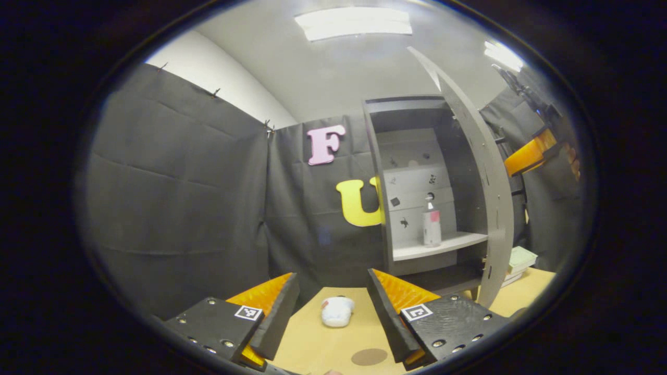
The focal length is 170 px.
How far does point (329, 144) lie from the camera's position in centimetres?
124.7

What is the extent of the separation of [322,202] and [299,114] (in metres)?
2.851

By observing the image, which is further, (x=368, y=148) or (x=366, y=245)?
(x=368, y=148)

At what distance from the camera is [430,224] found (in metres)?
0.508

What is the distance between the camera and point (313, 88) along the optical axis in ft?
7.751

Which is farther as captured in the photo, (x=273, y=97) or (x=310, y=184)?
(x=273, y=97)

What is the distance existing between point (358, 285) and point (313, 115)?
11.113ft

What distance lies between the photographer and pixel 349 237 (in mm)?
950

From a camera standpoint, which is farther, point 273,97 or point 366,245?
point 273,97

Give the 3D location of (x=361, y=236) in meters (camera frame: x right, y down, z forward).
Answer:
(0.170, 0.315, 0.932)

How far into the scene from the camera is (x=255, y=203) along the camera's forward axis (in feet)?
3.592

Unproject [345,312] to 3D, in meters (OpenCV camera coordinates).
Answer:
(0.053, 0.548, 0.483)

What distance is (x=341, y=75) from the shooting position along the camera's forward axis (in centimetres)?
205.0

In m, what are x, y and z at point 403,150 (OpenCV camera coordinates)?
(0.400, -0.251, 0.851)

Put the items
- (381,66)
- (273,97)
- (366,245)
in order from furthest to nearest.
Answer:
(273,97) → (381,66) → (366,245)

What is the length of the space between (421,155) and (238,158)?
1.195m

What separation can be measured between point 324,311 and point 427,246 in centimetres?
48.9

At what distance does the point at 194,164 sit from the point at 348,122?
1.203 m

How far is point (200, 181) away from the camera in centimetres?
71.8

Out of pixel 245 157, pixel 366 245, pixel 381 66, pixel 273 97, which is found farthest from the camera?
pixel 273 97

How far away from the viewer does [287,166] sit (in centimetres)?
125.9

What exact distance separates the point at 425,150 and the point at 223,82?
7.049ft

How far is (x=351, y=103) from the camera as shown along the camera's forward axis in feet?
9.014
